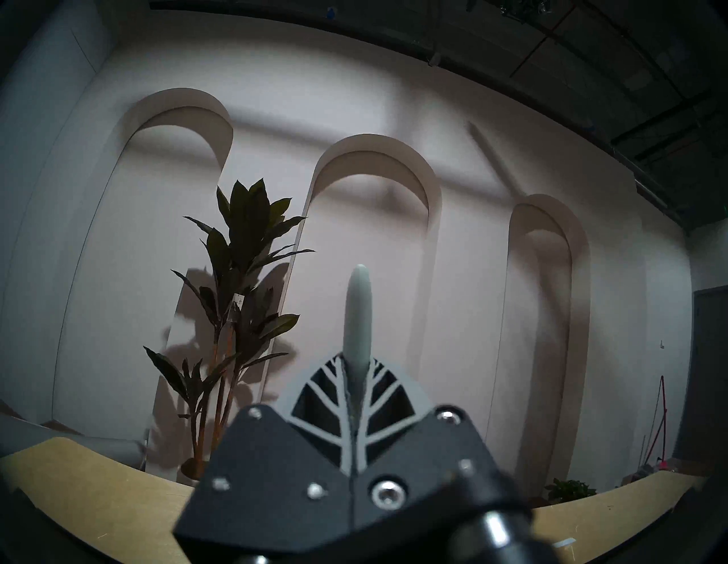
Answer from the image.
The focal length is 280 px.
**How far apart, point to point, are point (225, 302) and point (378, 261)?
A) 0.9 m B) 1.7 m C) 0.5 m**
A)

**What is the distance between the camera and point (225, 302)?
A) 2.3 m B) 1.2 m C) 4.6 m D) 9.1 m**
B)

**Need to know if point (539, 81) is further from the camera than point (378, 261).
A) Yes B) No**
A)

**distance from camera to point (595, 484)?
A) 1.6 m B) 1.0 m**
A)

**Give me the depth of point (200, 166).
A) 1.6 m B) 0.9 m**
A)

**Kindly provide the distance between point (595, 484) and point (539, 81).
A) 1.9 m B) 7.5 m C) 3.0 m D) 4.8 m**
D)

